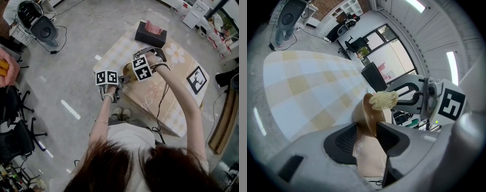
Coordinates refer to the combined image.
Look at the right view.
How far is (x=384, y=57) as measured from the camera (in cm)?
231.3

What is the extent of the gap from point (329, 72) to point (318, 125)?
0.407 ft

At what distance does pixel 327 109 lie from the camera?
8.8 cm

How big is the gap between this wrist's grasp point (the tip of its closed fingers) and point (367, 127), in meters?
0.021

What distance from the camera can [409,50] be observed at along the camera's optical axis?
69.86 inches

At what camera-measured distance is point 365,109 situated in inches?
6.52

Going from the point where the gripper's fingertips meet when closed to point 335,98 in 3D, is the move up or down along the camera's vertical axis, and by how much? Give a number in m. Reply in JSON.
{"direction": "up", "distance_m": 0.045}

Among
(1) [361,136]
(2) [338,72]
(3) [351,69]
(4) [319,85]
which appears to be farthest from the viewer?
(3) [351,69]

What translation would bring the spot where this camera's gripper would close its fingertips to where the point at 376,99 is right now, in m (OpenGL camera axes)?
(0.014, 0.043, -0.012)

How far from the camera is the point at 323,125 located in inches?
2.75

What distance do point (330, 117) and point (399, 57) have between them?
124.68 inches

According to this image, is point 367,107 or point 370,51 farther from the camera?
point 370,51

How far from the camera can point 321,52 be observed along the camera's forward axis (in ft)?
3.550

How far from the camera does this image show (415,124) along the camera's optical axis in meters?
2.321

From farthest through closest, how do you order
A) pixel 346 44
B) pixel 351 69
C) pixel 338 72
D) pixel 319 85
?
pixel 346 44, pixel 351 69, pixel 338 72, pixel 319 85

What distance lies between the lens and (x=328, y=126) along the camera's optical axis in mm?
76

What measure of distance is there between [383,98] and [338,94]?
10.4cm

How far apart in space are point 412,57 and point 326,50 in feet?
11.378

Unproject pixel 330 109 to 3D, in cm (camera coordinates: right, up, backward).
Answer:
(-6.8, -2.7, -9.3)

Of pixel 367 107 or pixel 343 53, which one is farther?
pixel 343 53

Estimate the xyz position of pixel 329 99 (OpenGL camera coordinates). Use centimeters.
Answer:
(-7.4, -0.9, -10.0)

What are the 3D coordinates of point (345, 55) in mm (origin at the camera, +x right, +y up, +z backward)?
(-970, 1728, -2169)

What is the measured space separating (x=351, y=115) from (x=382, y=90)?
32.9 centimetres

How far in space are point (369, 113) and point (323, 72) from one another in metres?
0.170

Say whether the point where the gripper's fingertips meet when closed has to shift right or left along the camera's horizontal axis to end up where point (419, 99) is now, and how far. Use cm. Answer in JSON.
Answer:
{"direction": "right", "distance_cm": 11.9}

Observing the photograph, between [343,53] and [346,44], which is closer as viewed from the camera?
[346,44]

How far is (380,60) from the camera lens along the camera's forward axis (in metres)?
2.419
